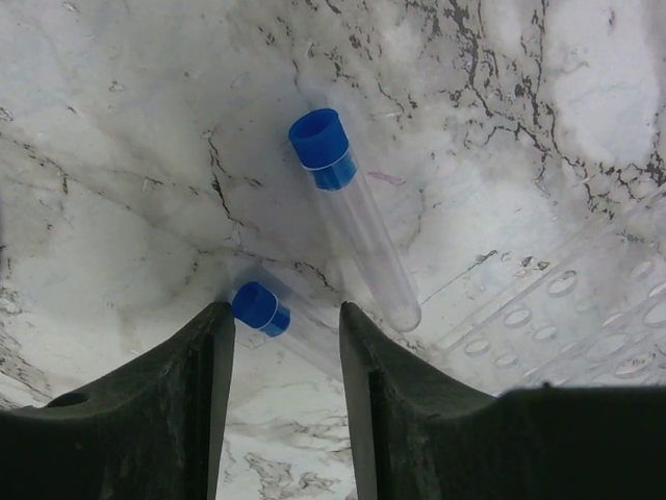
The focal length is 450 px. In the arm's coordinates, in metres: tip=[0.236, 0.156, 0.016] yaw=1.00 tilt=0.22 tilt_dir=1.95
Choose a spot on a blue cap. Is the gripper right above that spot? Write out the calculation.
Blue cap: pixel (257, 307)
Going straight down, the gripper lands at: (285, 309)
Gap right in the picture: about -0.009 m
Gap up in the picture: about 0.005 m
Picture right, in the arm's axes = (cos(yaw), sin(yaw)) = (cos(1.00), sin(1.00)) = (0.540, 0.841)
Picture up, in the arm's axes = (-sin(yaw), cos(yaw)) = (-0.841, 0.540)
Move = gap right * picture right + gap up * picture up = -0.009 * (0.540, 0.841) + 0.005 * (-0.841, 0.540) = (-0.009, -0.005) m
Target = tip + move = (0.236, 0.156) + (-0.009, -0.005) = (0.227, 0.151) m
Length of the move = sqrt((-0.009)^2 + (-0.005)^2) = 0.010 m
Lined up (within 0.02 m)? 0.010 < 0.02, so yes
